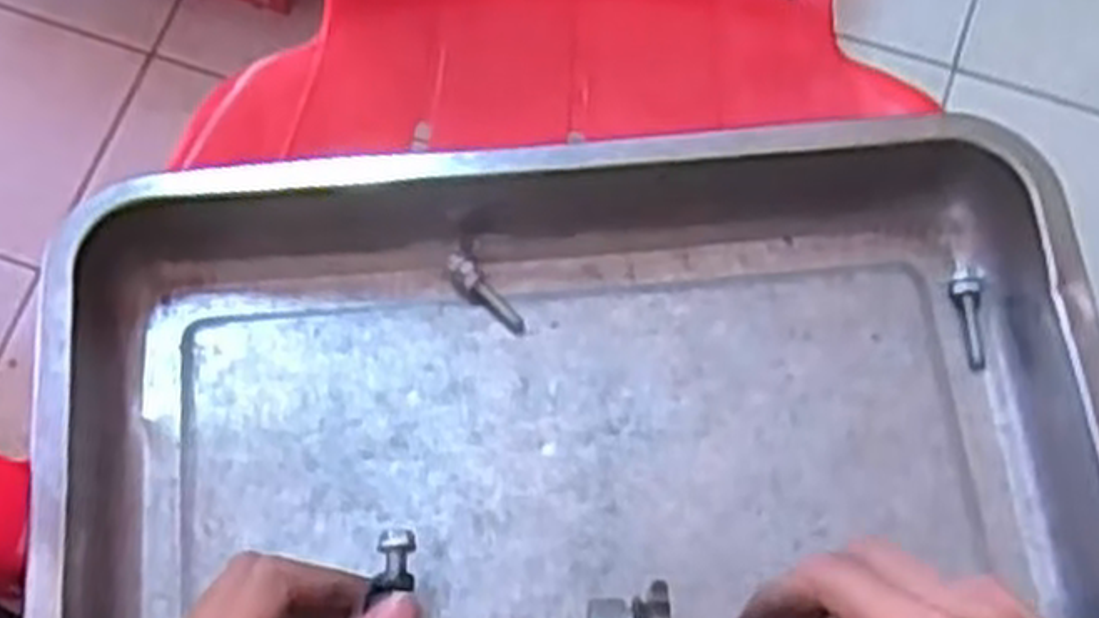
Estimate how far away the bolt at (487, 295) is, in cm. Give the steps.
Opposite edges: (451, 252), (520, 336)
True size ≈ 4.4 cm
Size in pixels = √((520 − 451)² + (336 − 252)²) = 109 px
Focal length ≈ 1290 px
Distance from the camera = focal length × true size / size in pixels = 1290 × 4.4 / 109 = 52.1 cm
